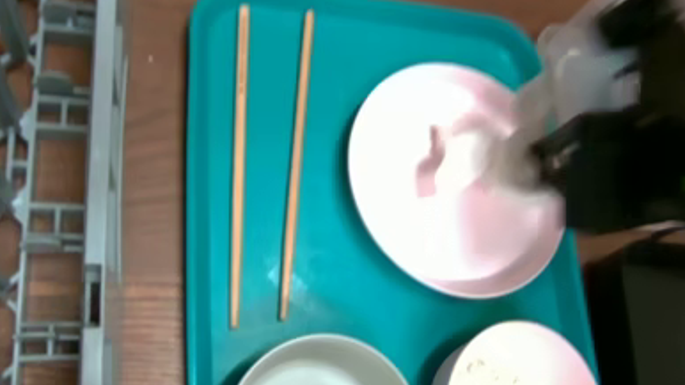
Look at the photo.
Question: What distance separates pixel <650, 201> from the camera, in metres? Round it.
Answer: 0.31

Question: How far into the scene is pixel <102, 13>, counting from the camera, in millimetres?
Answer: 297

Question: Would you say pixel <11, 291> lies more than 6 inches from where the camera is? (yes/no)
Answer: Yes

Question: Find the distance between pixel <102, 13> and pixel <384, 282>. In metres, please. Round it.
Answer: 0.25

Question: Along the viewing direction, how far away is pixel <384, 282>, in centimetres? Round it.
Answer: 41

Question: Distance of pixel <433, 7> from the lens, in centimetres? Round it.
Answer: 49

